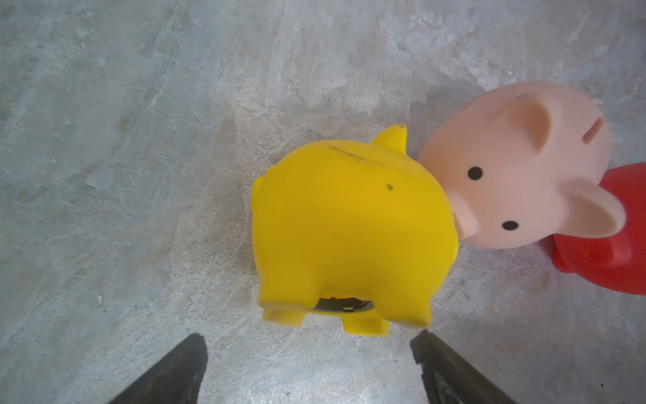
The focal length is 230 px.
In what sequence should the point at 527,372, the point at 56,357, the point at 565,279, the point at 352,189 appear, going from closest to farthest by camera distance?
the point at 352,189 < the point at 56,357 < the point at 527,372 < the point at 565,279

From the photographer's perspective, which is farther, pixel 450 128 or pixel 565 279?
pixel 565 279

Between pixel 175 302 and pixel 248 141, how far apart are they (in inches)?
4.89

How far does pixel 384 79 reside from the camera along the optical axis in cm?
22.1

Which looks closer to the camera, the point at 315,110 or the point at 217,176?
the point at 217,176

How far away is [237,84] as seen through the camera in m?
0.190

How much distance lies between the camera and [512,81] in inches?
10.05

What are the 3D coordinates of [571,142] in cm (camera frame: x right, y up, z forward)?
(14.0, 3.6, 12.3)

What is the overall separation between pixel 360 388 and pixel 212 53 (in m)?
0.282

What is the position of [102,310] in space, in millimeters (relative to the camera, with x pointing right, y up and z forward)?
(-140, -61, 150)

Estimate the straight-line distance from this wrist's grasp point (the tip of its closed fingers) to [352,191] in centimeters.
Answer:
6.1

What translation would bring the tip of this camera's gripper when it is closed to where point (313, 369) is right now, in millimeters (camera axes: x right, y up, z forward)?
(0, -61, 76)

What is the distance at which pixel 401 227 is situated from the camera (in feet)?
0.319

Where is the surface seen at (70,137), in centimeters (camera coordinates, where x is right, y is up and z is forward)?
(-17.3, 5.0, 16.0)

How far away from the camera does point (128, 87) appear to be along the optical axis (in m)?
0.173

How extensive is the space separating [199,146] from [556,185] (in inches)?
9.29

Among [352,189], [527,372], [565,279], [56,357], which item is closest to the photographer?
[352,189]

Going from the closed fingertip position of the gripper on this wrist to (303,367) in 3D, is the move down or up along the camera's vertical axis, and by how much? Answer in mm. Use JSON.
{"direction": "down", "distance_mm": 58}

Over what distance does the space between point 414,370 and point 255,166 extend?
0.205 metres

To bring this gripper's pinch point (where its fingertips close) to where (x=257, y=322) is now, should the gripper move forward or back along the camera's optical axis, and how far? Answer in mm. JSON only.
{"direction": "forward", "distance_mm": 72}

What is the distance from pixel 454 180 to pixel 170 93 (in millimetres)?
218

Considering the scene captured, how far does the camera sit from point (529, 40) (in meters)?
0.269

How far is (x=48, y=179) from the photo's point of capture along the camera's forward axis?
154 mm

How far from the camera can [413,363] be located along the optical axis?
187 millimetres

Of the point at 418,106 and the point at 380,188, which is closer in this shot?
the point at 380,188

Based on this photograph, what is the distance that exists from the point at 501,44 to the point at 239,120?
30.8cm

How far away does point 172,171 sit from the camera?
0.171 meters
